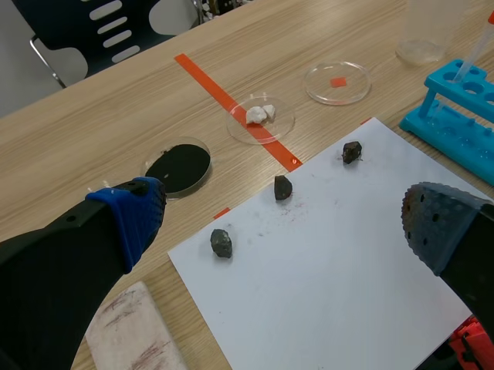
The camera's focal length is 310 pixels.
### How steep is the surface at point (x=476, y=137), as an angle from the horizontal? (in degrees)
Approximately 2°

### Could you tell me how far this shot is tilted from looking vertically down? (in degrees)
Approximately 36°

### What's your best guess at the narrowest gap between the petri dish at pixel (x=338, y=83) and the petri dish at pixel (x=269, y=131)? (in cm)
Approximately 3.7 cm

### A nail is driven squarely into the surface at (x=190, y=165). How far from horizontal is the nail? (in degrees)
Approximately 87°

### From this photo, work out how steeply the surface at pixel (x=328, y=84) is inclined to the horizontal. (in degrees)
Approximately 1°

